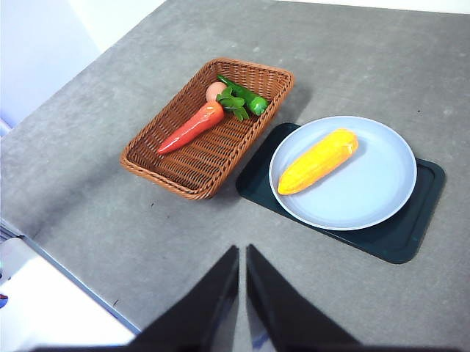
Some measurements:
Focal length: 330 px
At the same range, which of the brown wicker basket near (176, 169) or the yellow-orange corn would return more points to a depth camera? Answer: the brown wicker basket
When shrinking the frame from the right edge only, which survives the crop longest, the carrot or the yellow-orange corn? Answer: the carrot
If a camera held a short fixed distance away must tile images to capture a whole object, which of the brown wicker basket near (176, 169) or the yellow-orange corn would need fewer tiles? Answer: the yellow-orange corn
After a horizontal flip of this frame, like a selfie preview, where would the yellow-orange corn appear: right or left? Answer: left
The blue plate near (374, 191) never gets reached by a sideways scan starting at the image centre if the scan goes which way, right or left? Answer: left
